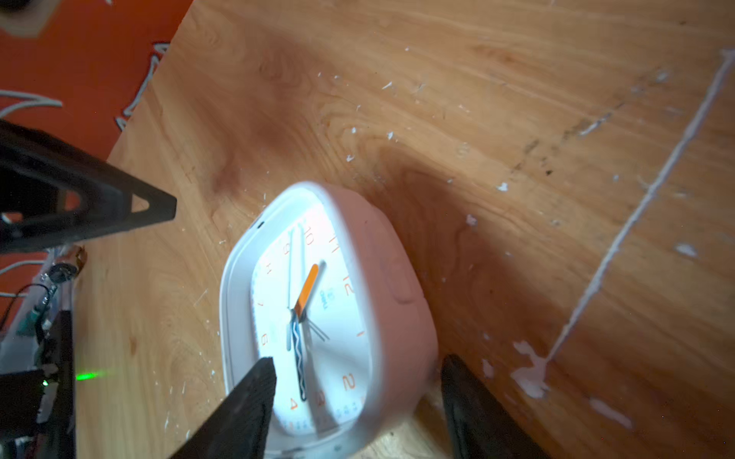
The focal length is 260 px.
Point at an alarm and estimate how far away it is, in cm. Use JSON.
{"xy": [318, 298], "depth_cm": 12.3}
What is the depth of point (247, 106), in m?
0.239
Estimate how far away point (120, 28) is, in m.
0.386
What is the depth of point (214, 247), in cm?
21.1
